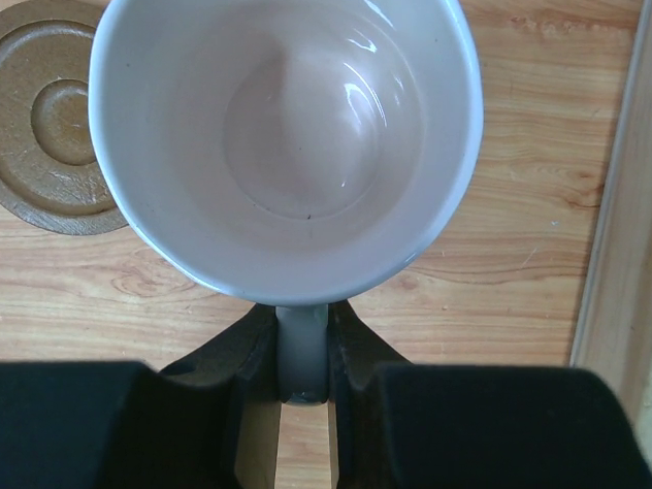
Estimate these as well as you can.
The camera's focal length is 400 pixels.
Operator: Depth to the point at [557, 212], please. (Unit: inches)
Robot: Around 8.3 in.
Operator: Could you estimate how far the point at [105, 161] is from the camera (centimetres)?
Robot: Maybe 8.8 cm.
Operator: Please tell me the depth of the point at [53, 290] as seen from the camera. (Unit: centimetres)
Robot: About 21.7 cm from the camera.
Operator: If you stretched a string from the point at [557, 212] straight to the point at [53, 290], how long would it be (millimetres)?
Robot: Somewhere around 275 mm.
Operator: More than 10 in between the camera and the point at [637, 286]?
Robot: No
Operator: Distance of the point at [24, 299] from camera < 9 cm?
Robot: No
